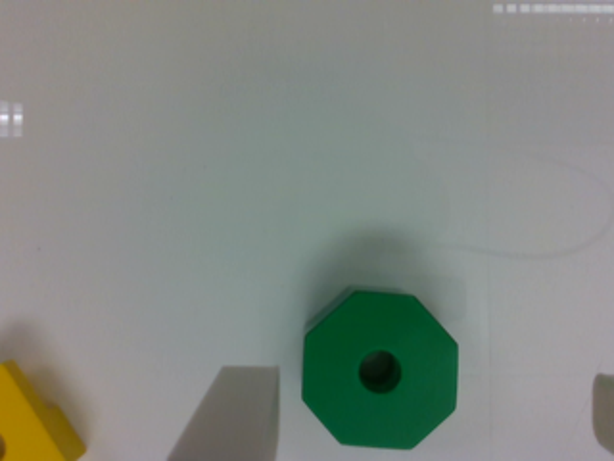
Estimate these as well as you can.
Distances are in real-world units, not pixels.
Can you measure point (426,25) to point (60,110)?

approx 164 millimetres

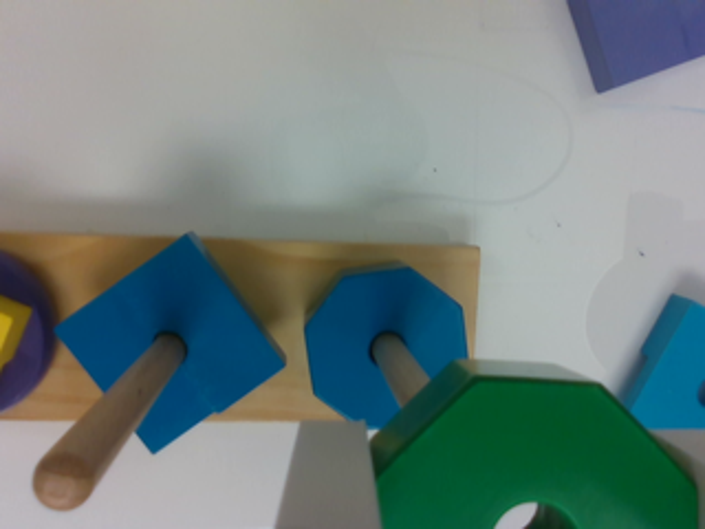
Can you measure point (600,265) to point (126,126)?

approx 244 millimetres

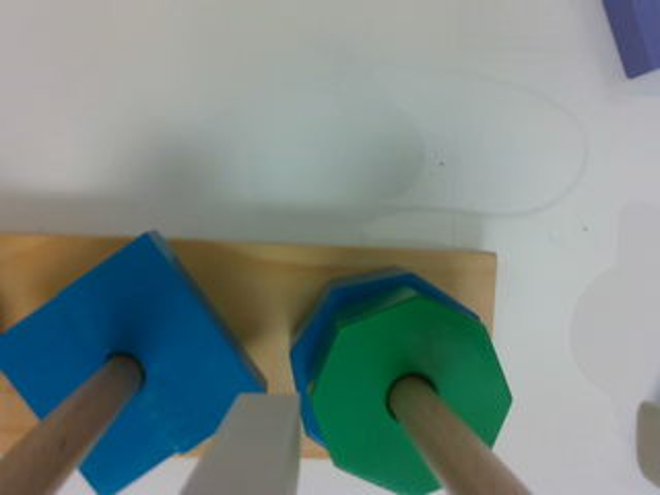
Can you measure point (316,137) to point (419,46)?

approx 58 millimetres

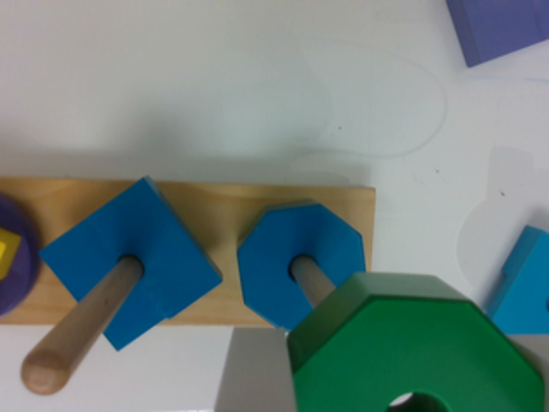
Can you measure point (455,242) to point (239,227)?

approx 142 millimetres

